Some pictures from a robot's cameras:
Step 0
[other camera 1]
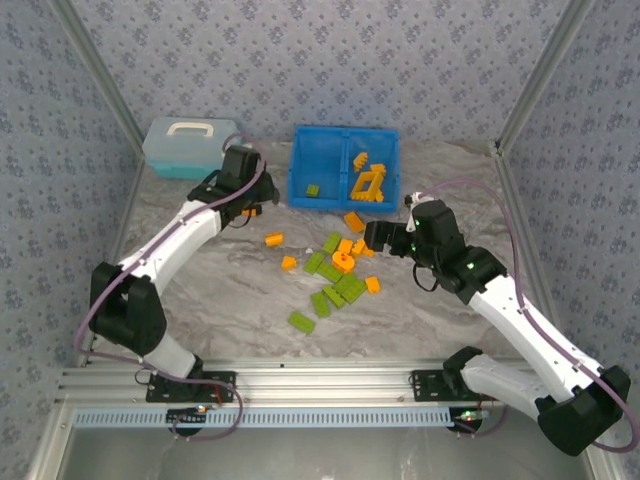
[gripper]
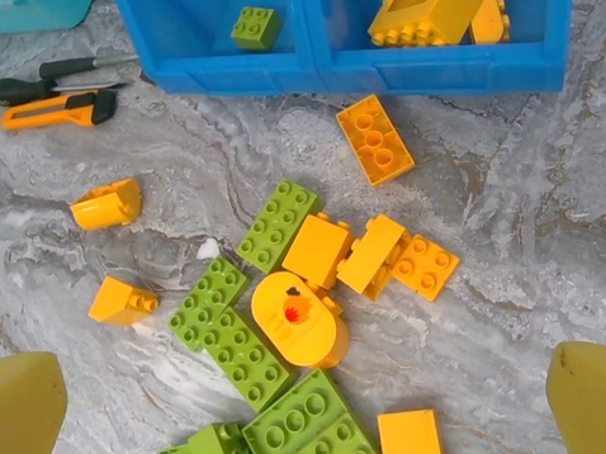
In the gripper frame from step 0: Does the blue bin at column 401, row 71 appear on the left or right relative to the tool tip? right
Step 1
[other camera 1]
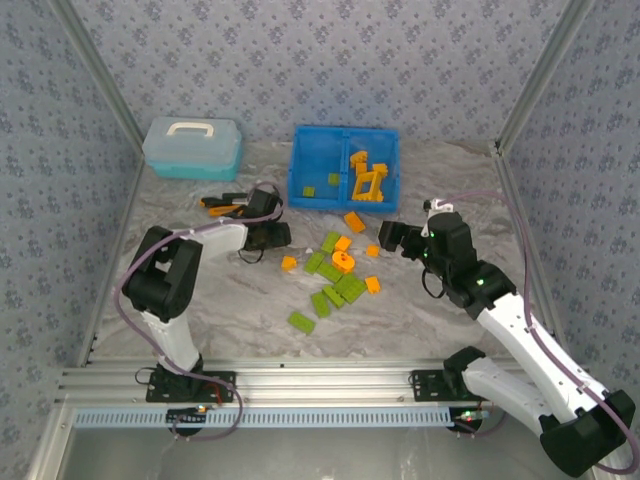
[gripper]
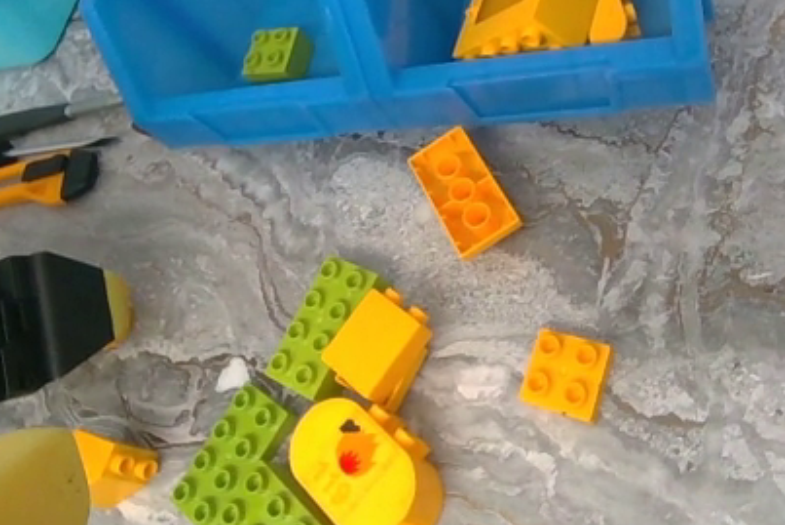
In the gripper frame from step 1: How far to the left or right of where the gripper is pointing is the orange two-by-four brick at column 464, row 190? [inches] 0.3 inches right
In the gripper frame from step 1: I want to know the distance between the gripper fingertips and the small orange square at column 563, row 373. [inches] ~9.0 inches
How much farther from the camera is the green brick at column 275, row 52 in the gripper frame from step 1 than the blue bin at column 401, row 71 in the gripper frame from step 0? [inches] 5.1 inches
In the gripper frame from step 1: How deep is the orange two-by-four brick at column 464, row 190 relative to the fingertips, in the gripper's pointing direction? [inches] ~10.1 inches
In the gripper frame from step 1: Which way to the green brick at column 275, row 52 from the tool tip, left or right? left
